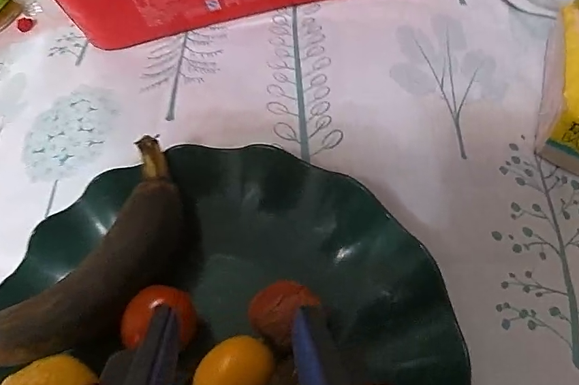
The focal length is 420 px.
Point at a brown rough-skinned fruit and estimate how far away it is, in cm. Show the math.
Position in the image: (272, 307)
Opposite edges: (263, 336), (298, 283)
Apparent size = √((298 − 263)² + (336 − 283)²) = 64 px
Physical size ≈ 2.6 cm
Depth = focal length × physical size / apparent size = 420 × 2.6 / 64 = 17.1 cm
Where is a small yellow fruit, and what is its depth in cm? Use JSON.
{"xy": [234, 371], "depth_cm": 14.9}
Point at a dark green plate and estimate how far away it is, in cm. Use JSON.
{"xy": [268, 218], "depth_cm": 19.9}
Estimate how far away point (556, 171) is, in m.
0.179
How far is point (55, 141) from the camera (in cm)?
28.2
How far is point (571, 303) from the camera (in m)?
0.150
